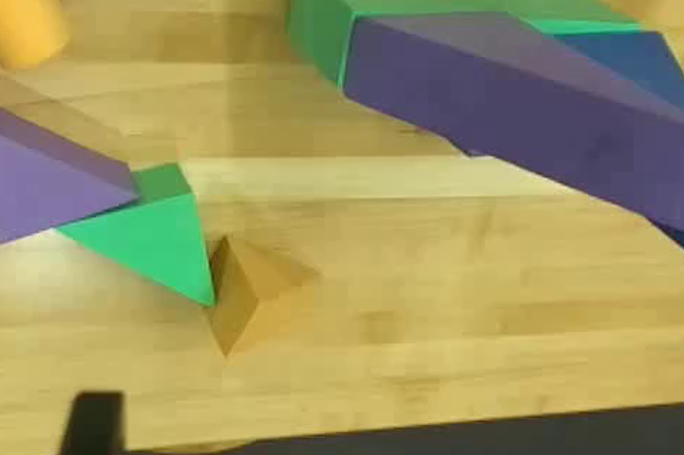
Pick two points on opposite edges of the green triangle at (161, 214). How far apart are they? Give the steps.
True size ≈ 5.5 cm
Opposite edges: (132, 271), (182, 175)
Size in pixels = sqrt((182 - 132)^2 + (271 - 175)^2) = 108 px
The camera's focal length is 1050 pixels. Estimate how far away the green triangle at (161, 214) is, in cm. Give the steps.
Distance = focal length * true size / size in pixels = 1050 * 5.5 / 108 = 53.5 cm
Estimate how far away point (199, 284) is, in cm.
55.0
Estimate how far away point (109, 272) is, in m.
0.579
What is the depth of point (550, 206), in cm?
63.3
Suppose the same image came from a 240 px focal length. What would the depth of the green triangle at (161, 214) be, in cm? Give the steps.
Distance = focal length * true size / size in pixels = 240 * 5.5 / 108 = 12.2 cm
